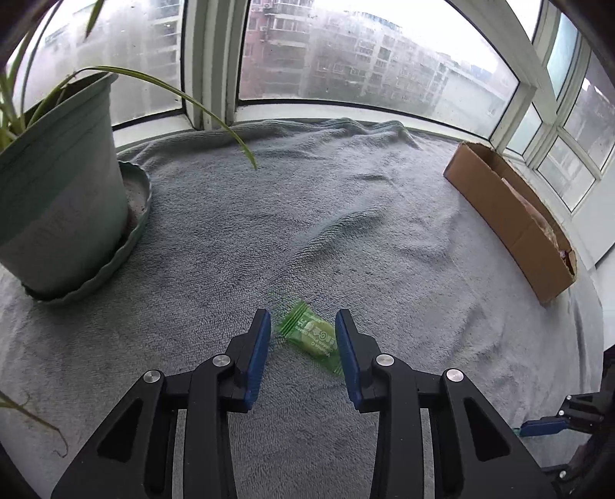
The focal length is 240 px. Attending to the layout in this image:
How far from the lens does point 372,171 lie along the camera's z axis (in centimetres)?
24.0

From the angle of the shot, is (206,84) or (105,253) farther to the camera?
(206,84)

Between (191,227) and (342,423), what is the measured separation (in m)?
0.159

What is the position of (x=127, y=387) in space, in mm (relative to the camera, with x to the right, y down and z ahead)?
(-96, 72, 87)

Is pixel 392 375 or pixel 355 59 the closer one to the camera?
pixel 392 375

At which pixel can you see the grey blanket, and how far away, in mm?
[346, 215], 184 mm

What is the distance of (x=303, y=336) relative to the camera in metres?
0.125

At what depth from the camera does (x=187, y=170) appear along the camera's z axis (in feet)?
0.627

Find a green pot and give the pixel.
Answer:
(58, 200)

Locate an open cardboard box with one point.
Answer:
(507, 215)

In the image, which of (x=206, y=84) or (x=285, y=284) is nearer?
(x=285, y=284)

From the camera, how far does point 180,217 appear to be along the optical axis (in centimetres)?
15.9

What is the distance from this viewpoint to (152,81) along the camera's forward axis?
83mm

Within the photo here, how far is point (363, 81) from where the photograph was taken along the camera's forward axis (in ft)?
0.955

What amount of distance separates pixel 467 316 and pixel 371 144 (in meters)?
0.243

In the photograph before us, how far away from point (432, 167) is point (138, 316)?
1.262ft

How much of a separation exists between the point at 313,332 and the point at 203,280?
0.073 m

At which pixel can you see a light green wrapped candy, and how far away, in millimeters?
(309, 336), 125 millimeters

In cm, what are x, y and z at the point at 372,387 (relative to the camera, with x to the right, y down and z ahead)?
(2.2, 4.3, 6.5)

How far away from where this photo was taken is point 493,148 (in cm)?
55.4

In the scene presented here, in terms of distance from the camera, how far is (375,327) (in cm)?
13.8
